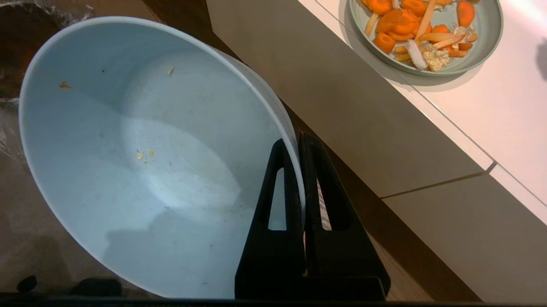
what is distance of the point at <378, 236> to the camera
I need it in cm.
Approximately 69.6 centimetres.

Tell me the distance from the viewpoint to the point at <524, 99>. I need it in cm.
Approximately 34.7 centimetres.

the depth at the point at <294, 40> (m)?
Approximately 0.441 metres.

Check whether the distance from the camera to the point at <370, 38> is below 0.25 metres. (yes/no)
No.

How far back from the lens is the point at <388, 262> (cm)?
Approximately 68.6 centimetres.

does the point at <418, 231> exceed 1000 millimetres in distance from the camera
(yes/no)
No.

